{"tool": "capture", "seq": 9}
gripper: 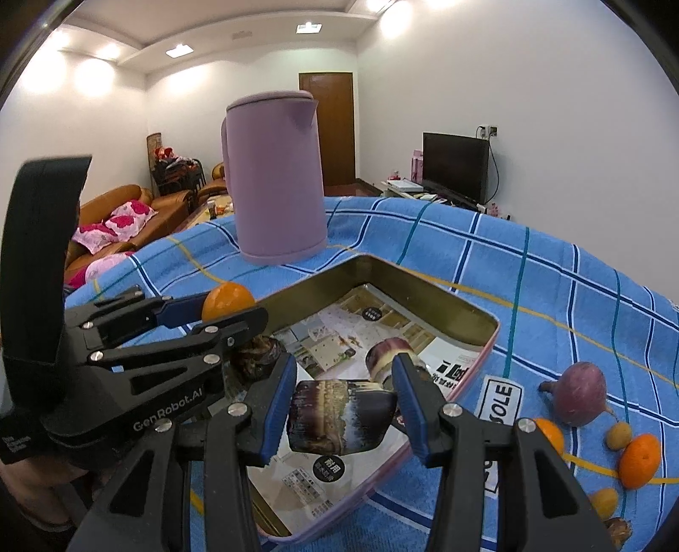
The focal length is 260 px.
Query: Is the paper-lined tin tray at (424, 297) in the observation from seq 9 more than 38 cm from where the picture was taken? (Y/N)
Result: N
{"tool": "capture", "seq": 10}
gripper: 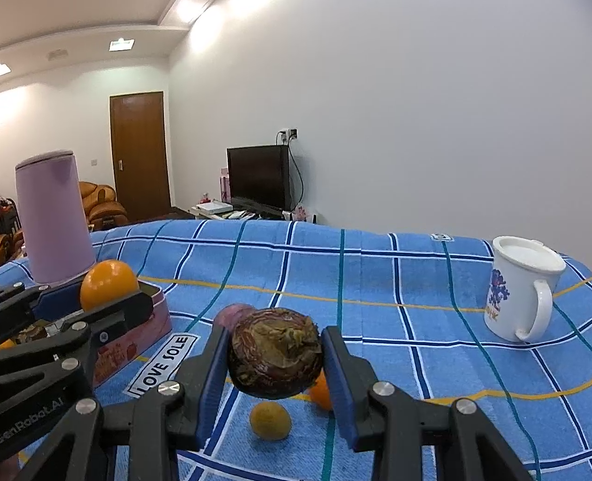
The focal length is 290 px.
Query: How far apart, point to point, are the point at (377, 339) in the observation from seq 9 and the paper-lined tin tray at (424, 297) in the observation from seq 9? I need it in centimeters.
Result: 5.6 cm
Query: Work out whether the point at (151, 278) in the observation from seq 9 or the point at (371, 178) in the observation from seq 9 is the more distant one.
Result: the point at (371, 178) in the observation from seq 9
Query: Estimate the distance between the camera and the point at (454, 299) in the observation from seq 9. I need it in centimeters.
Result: 19.5 cm
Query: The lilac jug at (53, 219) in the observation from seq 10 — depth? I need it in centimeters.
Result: 33.9 cm
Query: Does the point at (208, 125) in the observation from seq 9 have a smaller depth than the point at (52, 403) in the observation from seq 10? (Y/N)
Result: N
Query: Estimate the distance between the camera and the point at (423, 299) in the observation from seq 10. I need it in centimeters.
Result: 33.9 cm
